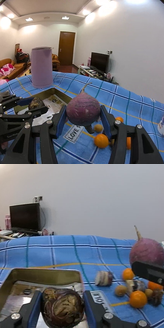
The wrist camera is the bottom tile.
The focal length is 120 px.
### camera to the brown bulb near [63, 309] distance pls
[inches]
3.3

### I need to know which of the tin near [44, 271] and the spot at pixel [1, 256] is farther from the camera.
spot at pixel [1, 256]

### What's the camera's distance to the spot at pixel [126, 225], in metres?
1.307

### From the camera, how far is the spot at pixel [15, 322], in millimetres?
55

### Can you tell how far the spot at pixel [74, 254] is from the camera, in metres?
0.366

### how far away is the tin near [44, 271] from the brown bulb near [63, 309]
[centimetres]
15.6

